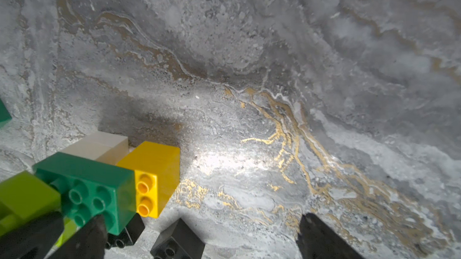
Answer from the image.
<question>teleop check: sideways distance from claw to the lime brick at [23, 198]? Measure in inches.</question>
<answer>4 to the left</answer>
